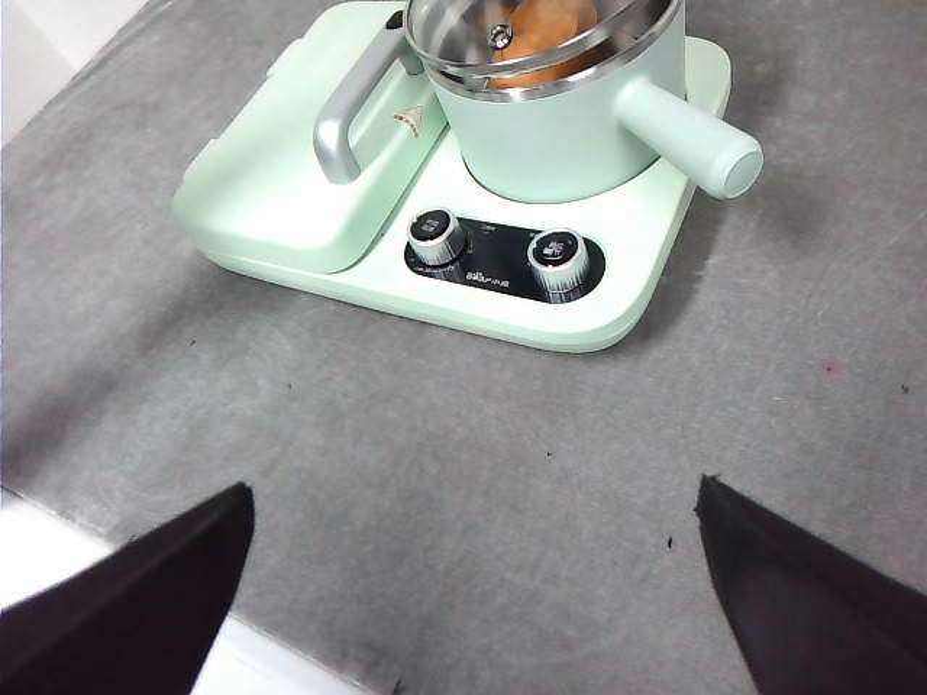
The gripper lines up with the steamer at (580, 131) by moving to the right.
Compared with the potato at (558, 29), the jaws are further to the left in the image.
